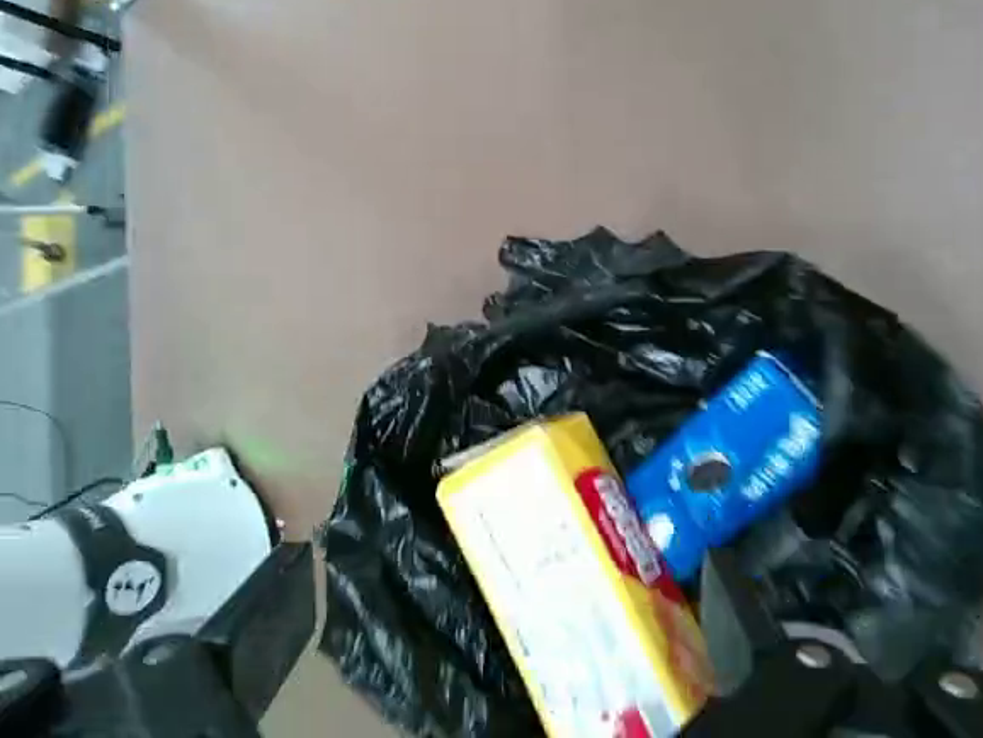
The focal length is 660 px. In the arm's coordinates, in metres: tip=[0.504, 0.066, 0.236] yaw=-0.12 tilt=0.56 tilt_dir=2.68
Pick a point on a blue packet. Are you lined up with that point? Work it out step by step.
Blue packet: pixel (732, 458)
Spot straight below the gripper: (729, 463)
Error right in the image ≈ 0.002 m
Error up in the image ≈ 0.002 m
Image right, in the arm's axes = (cos(yaw), sin(yaw)) = (cos(-0.12), sin(-0.12)) = (0.993, -0.120)
Image up, in the arm's axes = (-sin(yaw), cos(yaw)) = (0.120, 0.993)
Move = error right × image right + error up × image up = 0.002 × (0.993, -0.120) + 0.002 × (0.120, 0.993) = (0.002, 0.002) m
Target = tip + move = (0.504, 0.066) + (0.002, 0.002) = (0.506, 0.068) m
Length of the move = √(0.002² + 0.002²) = 0.003 m
Lined up (within 0.02 m)? 0.003 < 0.02, so yes
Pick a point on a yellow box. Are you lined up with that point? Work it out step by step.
Yellow box: pixel (568, 584)
Spot straight below the gripper: (729, 463)
Error right in the image ≈ -0.072 m
Error up in the image ≈ -0.060 m
Image right, in the arm's axes = (cos(yaw), sin(yaw)) = (cos(-0.12), sin(-0.12)) = (0.993, -0.120)
Image up, in the arm's axes = (-sin(yaw), cos(yaw)) = (0.120, 0.993)
Move = error right × image right + error up × image up = -0.072 × (0.993, -0.120) + (-0.060) × (0.120, 0.993) = (-0.079, -0.051) m
Target = tip + move = (0.504, 0.066) + (-0.079, -0.051) = (0.425, 0.015) m
Length of the move = √((-0.079)² + (-0.051)²) = 0.094 m
Lined up (within 0.02 m)? 0.094 ≥ 0.02, so no
